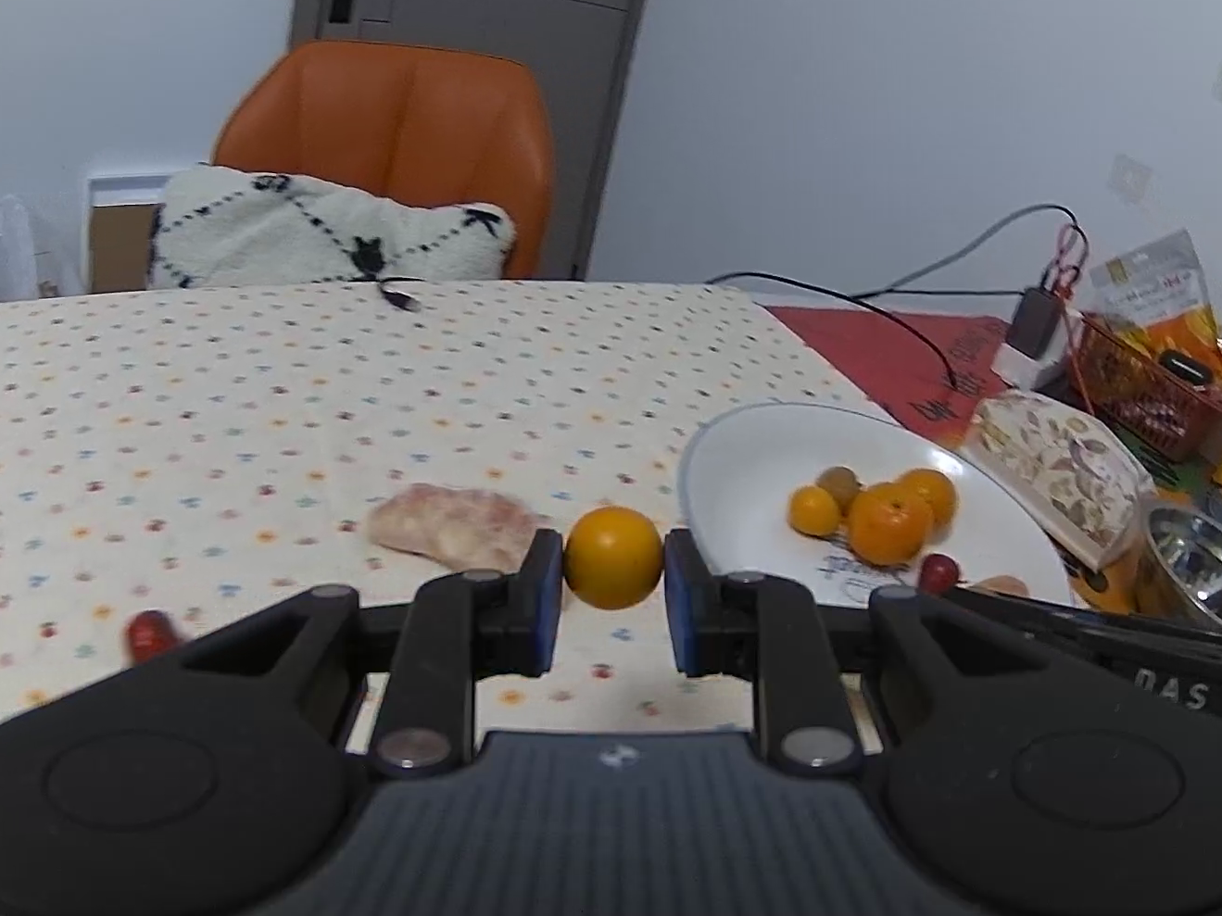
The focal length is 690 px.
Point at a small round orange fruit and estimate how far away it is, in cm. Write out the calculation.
Location: (612, 556)
Edges: (613, 506), (613, 610)
Size in the image = 610 - 506 = 104 px
Actual size ≈ 2.3 cm
Depth = focal length * actual size / size in the image = 690 * 2.3 / 104 = 15.3 cm
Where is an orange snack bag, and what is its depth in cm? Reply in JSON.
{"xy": [1153, 292], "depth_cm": 62.2}
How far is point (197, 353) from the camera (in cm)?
37.0
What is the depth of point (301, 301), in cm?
46.0
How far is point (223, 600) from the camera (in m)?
0.228
